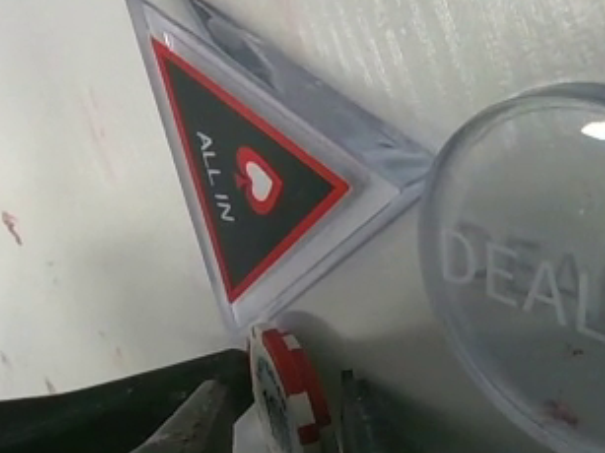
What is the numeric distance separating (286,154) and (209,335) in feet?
0.270

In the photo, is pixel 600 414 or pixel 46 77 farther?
pixel 46 77

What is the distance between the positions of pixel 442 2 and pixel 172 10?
0.187ft

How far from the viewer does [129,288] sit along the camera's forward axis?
0.736 feet

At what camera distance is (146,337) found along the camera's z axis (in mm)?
228

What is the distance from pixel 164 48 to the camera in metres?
0.140

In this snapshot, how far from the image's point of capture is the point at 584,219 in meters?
0.090

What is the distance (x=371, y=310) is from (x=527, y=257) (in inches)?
1.55

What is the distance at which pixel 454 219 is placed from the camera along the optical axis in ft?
0.350

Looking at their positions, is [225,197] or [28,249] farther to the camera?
[28,249]

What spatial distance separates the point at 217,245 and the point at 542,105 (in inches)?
3.07

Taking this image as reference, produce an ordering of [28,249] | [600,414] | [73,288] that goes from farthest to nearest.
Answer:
[28,249] → [73,288] → [600,414]

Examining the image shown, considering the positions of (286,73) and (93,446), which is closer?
(286,73)

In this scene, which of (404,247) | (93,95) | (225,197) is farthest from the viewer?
(93,95)

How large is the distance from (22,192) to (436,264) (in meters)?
0.198

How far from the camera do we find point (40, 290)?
0.302m

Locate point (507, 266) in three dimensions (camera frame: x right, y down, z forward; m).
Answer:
(0.027, 0.005, 0.103)

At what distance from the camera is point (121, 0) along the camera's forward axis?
0.166m

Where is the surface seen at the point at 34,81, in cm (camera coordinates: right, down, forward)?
(-7.6, -4.1, 22.4)

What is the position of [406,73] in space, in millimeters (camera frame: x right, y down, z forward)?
(14, -21, 108)

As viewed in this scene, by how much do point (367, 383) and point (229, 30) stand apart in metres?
0.066

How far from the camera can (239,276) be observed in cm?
15.0

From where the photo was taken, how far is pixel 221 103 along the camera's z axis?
0.132 meters
